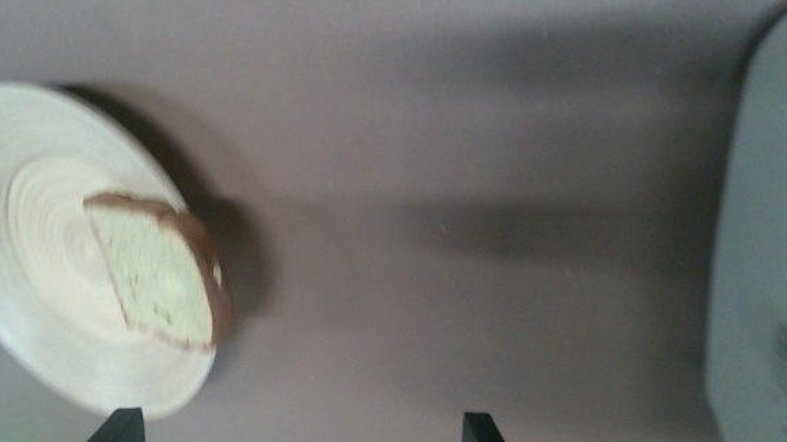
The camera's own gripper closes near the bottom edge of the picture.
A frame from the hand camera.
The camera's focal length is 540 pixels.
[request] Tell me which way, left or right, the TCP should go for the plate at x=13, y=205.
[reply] Relative to the gripper, the plate at x=13, y=205 is on the left.
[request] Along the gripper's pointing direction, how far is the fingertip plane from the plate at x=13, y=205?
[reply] The plate at x=13, y=205 lies ahead of the gripper tips, along the gripper axis, by 324 millimeters.
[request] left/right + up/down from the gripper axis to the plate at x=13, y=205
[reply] To center the plate at x=13, y=205 on the tool axis, the gripper moves 281 millimeters to the left and 43 millimeters up.
